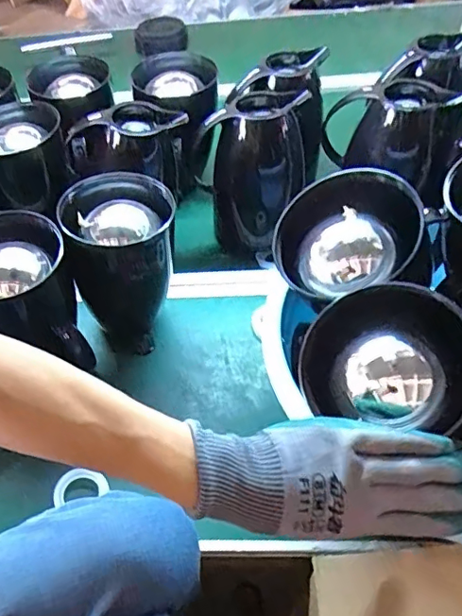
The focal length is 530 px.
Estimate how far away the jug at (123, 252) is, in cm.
65.0
